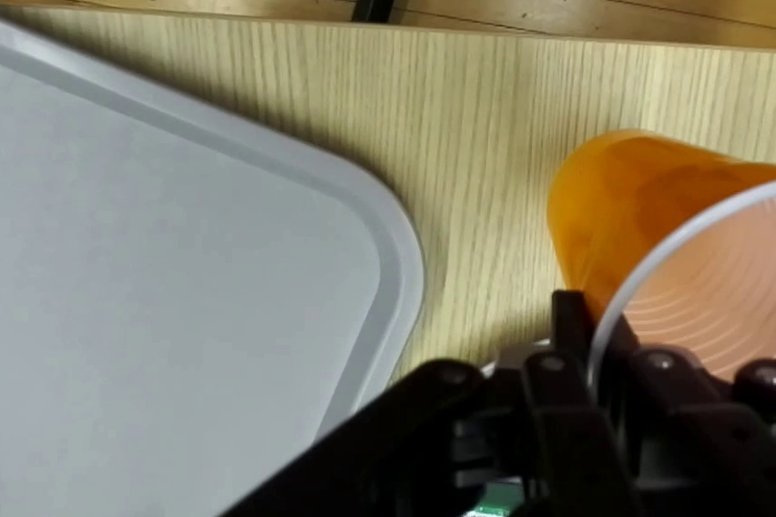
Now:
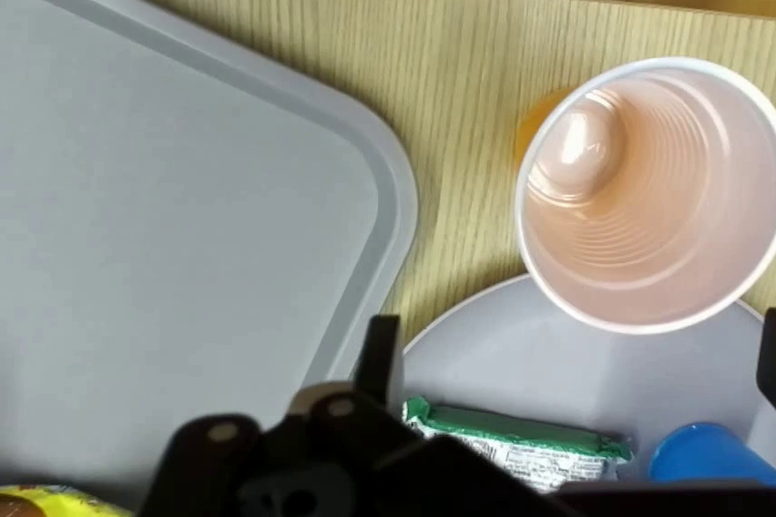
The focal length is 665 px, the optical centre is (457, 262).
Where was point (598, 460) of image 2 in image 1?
out of view
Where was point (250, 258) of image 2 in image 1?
[243, 333]
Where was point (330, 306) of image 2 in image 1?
[332, 379]
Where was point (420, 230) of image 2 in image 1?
[427, 295]
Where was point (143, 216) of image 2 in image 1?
[125, 292]
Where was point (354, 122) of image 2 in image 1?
[351, 187]
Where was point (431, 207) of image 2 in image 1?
[438, 270]
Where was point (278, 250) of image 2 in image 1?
[273, 323]
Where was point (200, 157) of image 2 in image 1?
[185, 228]
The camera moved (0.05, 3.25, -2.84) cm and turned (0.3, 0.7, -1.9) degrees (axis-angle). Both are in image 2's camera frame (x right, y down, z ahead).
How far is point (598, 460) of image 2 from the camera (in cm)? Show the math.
Same point in image 1: out of view, so can't triangulate
Estimated depth: about 35.9 cm
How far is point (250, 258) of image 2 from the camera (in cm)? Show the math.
Same point in image 1: (243, 333)
Lens distortion: small
With the camera's turn undone = (243, 333) rotated by (-0.3, -0.7, 1.9) degrees = (232, 330)
Disparity in y = 330 - 258 = 72 px
Pixels from centre = 330 - 262 = 68 px
Depth = (focal length * move down - pixels from centre * move ahead) / disparity = (665 * 3.25 - 68 * (-2.84)) / 72 = (2161.25 - (-193.12)) / 72 = 2354.37 / 72 = 32.7 cm
